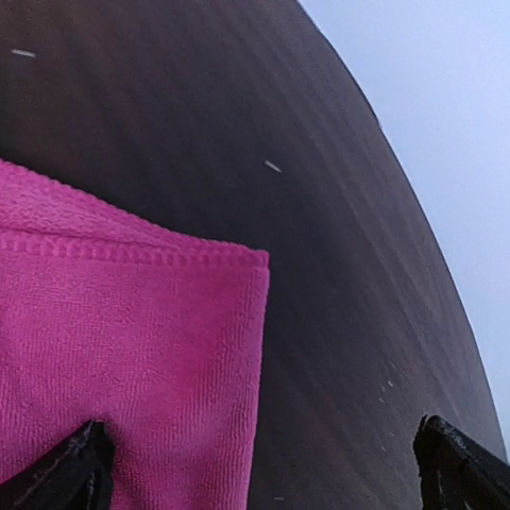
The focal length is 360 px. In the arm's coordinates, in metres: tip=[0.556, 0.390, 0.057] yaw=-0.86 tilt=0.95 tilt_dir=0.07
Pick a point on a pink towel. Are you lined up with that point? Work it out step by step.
Pink towel: at (66, 312)
Going straight down, the gripper lands at: (224, 435)
Error right in the image: about -0.052 m
Error up in the image: about 0.037 m
Image right, in the arm's axes = (cos(yaw), sin(yaw)) = (cos(-0.86), sin(-0.86)) = (0.652, -0.758)
Image up, in the arm's axes = (-sin(yaw), cos(yaw)) = (0.758, 0.652)
Move = error right * image right + error up * image up = -0.052 * (0.652, -0.758) + 0.037 * (0.758, 0.652) = (-0.006, 0.064) m
Goal = tip + move = (0.556, 0.390) + (-0.006, 0.064) = (0.550, 0.454) m
Distance to move = sqrt((-0.006)^2 + 0.064^2) = 0.064 m
Lined up (within 0.02 m)? 0.064 >= 0.02, so no
